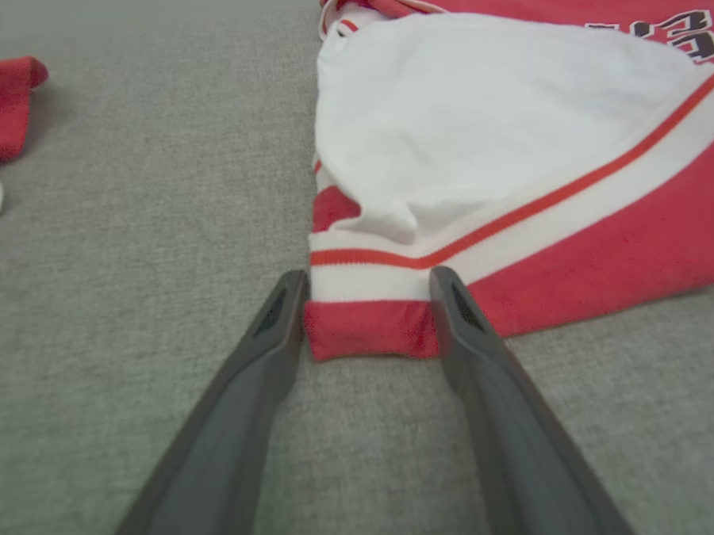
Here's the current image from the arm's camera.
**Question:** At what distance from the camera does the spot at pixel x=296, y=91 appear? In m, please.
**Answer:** 0.174 m

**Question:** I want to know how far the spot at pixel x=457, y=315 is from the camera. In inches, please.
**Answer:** 3.4 in

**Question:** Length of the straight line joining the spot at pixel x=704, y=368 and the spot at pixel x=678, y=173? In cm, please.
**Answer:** 6.6 cm

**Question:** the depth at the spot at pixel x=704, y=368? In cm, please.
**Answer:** 8.7 cm

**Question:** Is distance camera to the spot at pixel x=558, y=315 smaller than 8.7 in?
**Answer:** yes

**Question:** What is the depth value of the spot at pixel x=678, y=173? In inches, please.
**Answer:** 4.6 in

